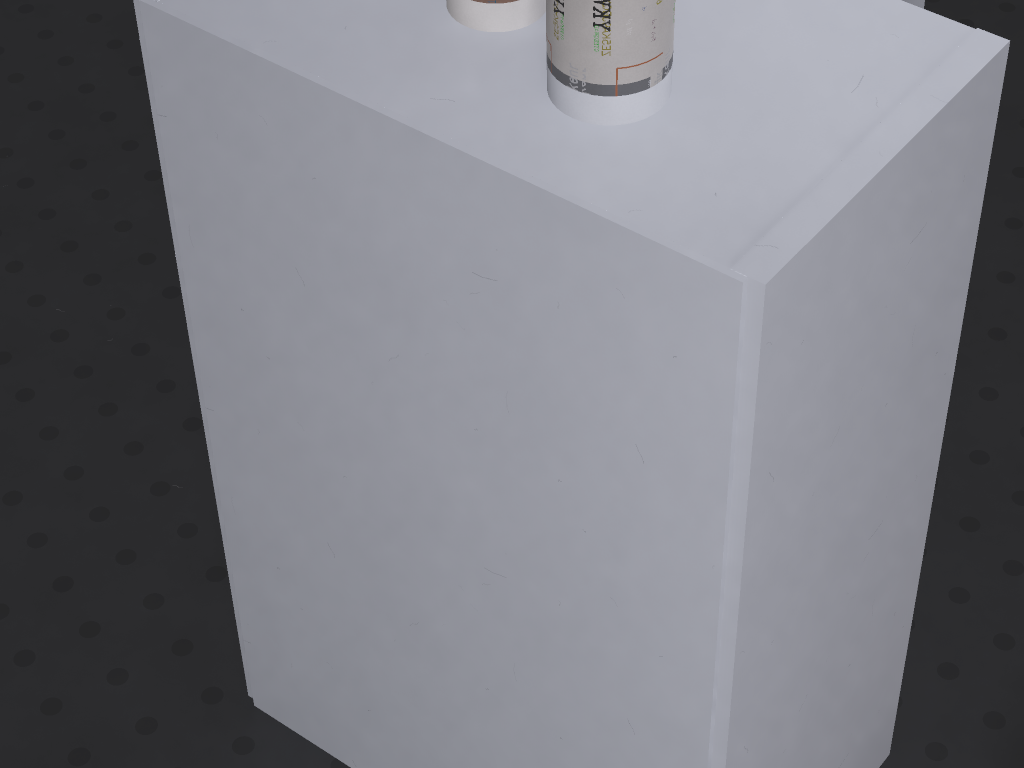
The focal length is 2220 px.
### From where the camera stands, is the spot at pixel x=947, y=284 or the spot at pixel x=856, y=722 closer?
The spot at pixel x=947, y=284

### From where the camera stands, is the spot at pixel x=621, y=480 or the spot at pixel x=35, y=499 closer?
The spot at pixel x=621, y=480

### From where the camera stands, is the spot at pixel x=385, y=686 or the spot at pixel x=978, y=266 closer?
The spot at pixel x=385, y=686

